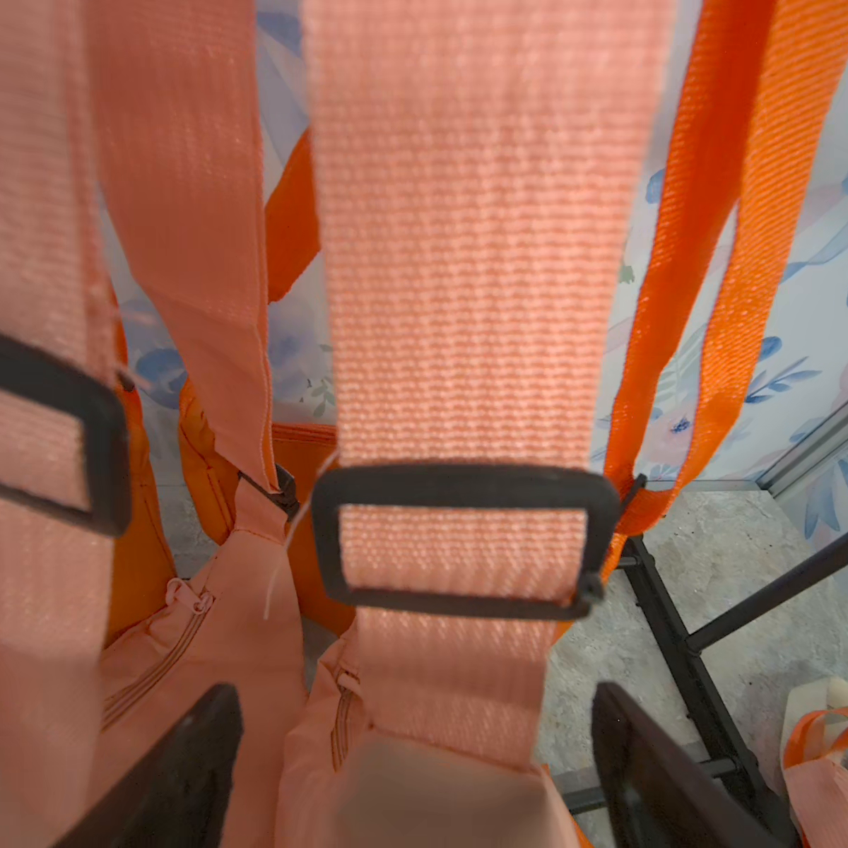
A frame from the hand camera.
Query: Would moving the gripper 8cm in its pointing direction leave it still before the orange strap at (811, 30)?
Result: No
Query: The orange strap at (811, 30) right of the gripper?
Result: Yes
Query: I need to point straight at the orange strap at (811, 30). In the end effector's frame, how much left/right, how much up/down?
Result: Right by 6.6cm, up by 10.8cm
